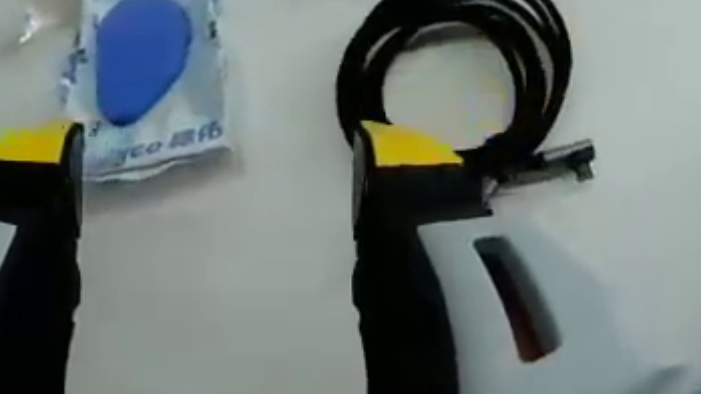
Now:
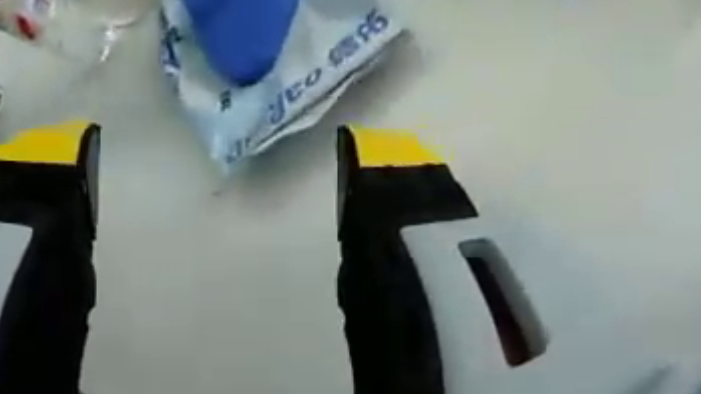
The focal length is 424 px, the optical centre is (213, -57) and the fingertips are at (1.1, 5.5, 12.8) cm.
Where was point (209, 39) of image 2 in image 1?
[101, 74]
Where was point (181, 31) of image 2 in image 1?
[87, 55]
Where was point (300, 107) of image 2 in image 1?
[135, 164]
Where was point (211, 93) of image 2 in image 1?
[87, 117]
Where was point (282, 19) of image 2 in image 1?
[157, 88]
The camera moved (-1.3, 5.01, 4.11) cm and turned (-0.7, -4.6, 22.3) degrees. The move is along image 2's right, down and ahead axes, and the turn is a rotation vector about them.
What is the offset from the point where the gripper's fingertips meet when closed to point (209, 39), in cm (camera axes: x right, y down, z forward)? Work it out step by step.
In image 1: (101, 74)
Lens distortion: too large to triangulate
Estimated depth ~ 23.6 cm
Right of the camera = (x - centre x) * depth / focal length = (209 - 213) * 23.6 / 424 = -0.2 cm
Down from the camera = (y - centre y) * depth / focal length = (39 - (-57)) * 23.6 / 424 = 5.3 cm
Offset = (right, down, depth) - fingertips = (-0.2, 5.3, 23.6) - (1.1, 5.5, 12.8) = (-1.3, -0.2, 10.8) cm
Between the fingers? no
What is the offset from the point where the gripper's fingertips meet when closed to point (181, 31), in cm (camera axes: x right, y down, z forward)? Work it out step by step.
In image 1: (87, 55)
Lens distortion: too large to triangulate
Estimated depth ~ 26.9 cm
Right of the camera = (x - centre x) * depth / focal length = (181 - 213) * 26.9 / 424 = -2.0 cm
Down from the camera = (y - centre y) * depth / focal length = (31 - (-57)) * 26.9 / 424 = 5.6 cm
Offset = (right, down, depth) - fingertips = (-2.0, 5.6, 26.9) - (1.1, 5.5, 12.8) = (-3.1, 0.1, 14.1) cm
Between the fingers? no
